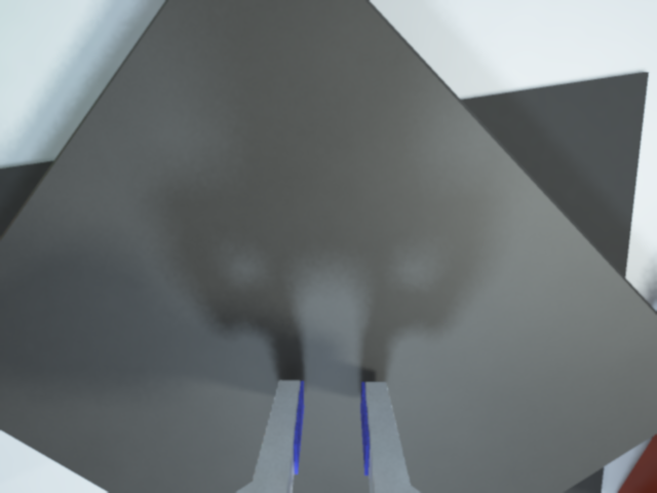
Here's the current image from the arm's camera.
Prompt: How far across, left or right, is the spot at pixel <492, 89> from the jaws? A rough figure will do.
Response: 5 cm right.

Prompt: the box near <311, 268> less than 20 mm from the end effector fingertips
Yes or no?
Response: No.

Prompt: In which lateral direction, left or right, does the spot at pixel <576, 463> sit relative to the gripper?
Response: Right.

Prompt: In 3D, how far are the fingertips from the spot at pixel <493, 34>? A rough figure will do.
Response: 12 cm.

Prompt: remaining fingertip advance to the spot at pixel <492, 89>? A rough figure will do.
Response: 5 cm.

